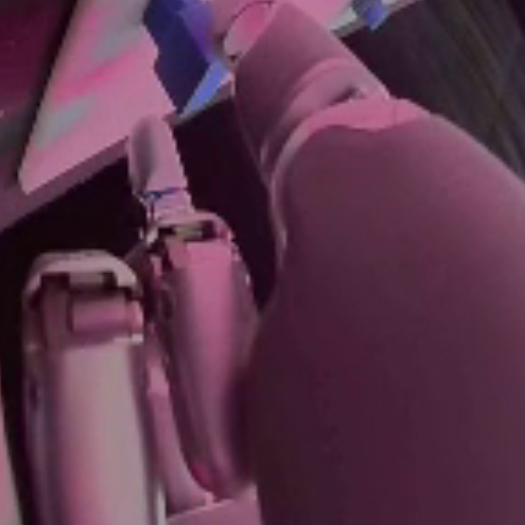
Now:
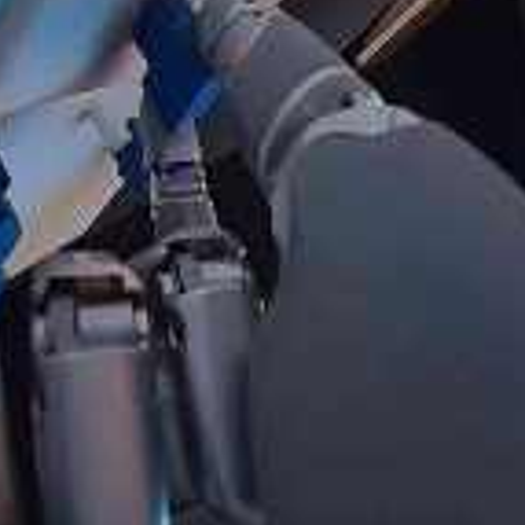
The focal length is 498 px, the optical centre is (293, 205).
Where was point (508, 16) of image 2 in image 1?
out of view
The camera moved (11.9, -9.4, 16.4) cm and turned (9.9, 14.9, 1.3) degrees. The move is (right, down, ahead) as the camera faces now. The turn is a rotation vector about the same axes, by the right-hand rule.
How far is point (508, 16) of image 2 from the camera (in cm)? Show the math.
Same point in image 1: out of view, so can't triangulate
Depth by eye ≈ 216.4 cm
